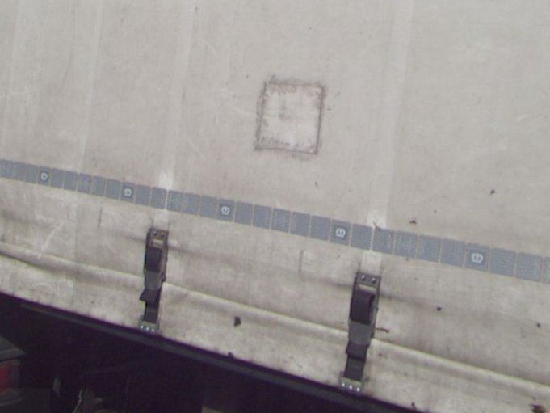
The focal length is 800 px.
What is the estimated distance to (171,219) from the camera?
222 centimetres

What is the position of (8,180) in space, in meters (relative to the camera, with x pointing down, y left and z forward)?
(-0.08, 0.81, 2.42)

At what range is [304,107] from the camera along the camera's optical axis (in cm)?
196

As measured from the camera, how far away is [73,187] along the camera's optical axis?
221cm

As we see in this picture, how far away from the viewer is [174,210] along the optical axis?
2.07 metres

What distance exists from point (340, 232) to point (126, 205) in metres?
0.60

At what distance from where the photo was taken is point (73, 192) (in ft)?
7.47

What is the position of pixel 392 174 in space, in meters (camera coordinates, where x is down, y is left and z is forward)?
(-0.07, -0.26, 1.80)

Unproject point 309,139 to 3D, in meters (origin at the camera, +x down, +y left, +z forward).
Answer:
(-0.16, -0.08, 1.94)

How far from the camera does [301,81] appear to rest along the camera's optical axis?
1966mm

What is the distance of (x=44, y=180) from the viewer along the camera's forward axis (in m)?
2.32

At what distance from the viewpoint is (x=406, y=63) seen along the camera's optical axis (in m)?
1.84

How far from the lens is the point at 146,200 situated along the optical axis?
6.88ft
